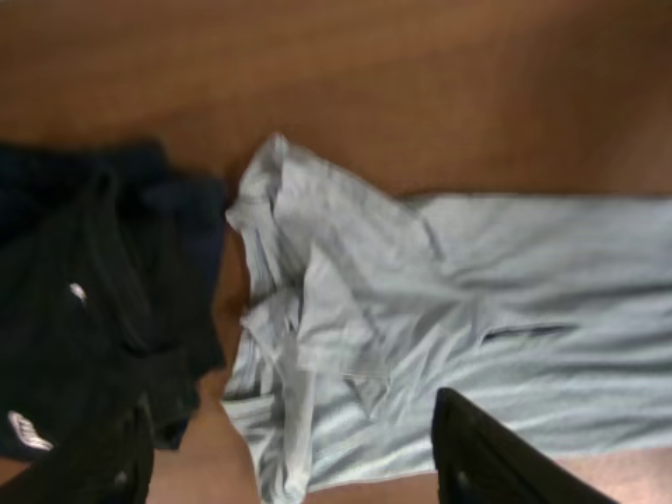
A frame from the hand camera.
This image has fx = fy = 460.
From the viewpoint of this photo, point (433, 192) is 0.415 metres away.
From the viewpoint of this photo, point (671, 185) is 0.423 metres away.
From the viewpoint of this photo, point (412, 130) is 0.415 metres away.
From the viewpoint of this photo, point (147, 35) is 0.408 metres away.
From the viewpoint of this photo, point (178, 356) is 0.326 metres away.
